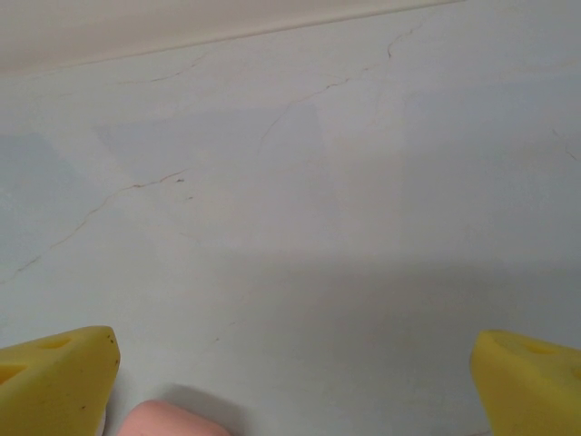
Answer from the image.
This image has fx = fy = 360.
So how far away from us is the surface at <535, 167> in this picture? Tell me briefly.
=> Roughly 21.7 cm from the viewpoint.
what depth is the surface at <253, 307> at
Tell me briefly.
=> 20.8 cm from the camera.
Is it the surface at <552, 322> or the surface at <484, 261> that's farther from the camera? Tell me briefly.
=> The surface at <484, 261> is the more distant one.
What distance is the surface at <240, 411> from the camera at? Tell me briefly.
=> Approximately 17.5 cm.
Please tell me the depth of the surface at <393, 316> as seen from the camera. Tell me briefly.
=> 18.5 cm from the camera.
